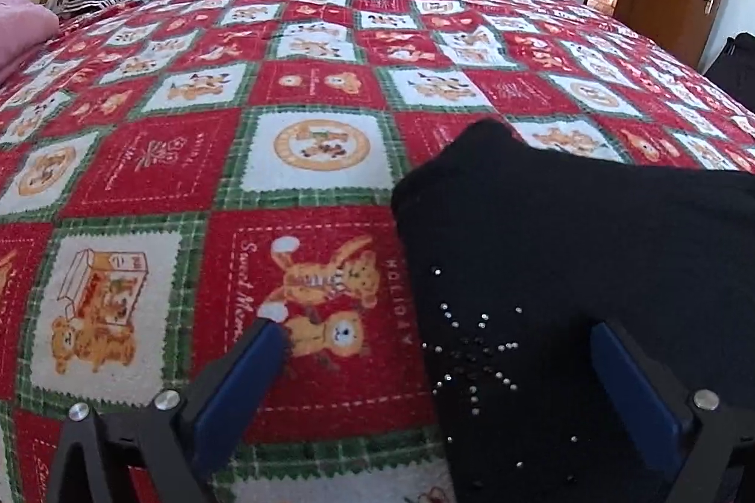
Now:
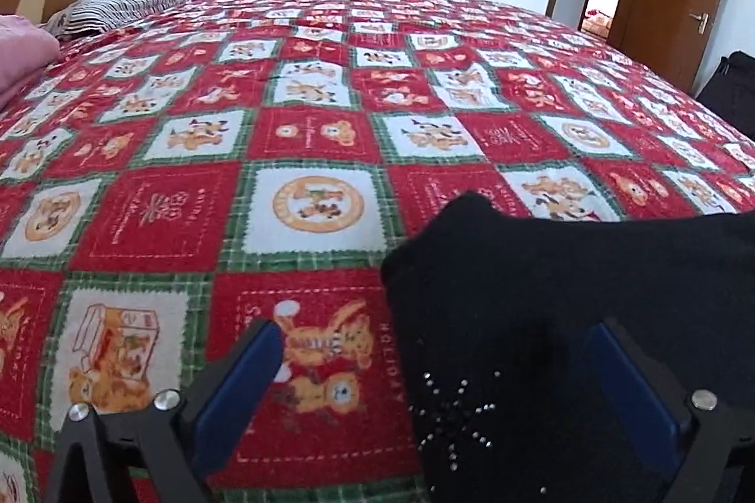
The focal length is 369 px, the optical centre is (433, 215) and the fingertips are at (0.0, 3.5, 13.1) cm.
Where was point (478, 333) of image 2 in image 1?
[496, 266]
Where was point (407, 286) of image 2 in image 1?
[417, 218]
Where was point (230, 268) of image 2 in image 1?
[227, 206]
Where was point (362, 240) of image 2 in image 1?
[367, 178]
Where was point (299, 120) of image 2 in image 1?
[302, 72]
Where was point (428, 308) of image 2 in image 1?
[440, 240]
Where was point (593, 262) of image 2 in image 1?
[611, 204]
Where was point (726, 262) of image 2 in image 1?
[736, 217]
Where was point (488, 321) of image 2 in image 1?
[506, 254]
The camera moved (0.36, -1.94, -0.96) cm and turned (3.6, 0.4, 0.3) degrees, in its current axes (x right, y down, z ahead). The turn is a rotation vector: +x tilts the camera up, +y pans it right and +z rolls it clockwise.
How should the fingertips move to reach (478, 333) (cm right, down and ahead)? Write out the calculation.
In image 1: (496, 266)
Lens distortion: too large to triangulate
Depth by eye ≈ 13.3 cm
Right of the camera ≈ 1.7 cm
Down from the camera ≈ 4.4 cm
Offset = (right, down, depth) - fingertips = (1.7, 4.4, 13.3) - (0.0, 3.5, 13.1) = (1.7, 0.9, 0.2) cm
Between the fingers? yes
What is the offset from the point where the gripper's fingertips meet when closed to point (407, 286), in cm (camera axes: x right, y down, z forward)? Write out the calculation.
In image 1: (417, 218)
Lens distortion: small
Without the rotation = (417, 218) rotated by (-3.6, -0.4, -0.3) degrees = (414, 241)
Disparity in y = 241 - 286 = -45 px
Pixels from centre = 241 - 215 = 26 px
Depth = (focal length × move down - pixels from centre × move ahead) / disparity = (369 × (-1.94) - 26 × (-0.96)) / (-45) = (-715.86 - (-24.96)) / (-45) = -690.9 / (-45) = 15.4 cm
Right of the camera = (x - centre x) × depth / focal length = (407 - 433) × 15.4 / 369 = -1.1 cm
Down from the camera = (y - centre y) × depth / focal length = (286 - 215) × 15.4 / 369 = 3.0 cm
Offset = (right, down, depth) - fingertips = (-1.1, 3.0, 15.4) - (0.0, 3.5, 13.1) = (-1.1, -0.5, 2.3) cm
Between the fingers? no
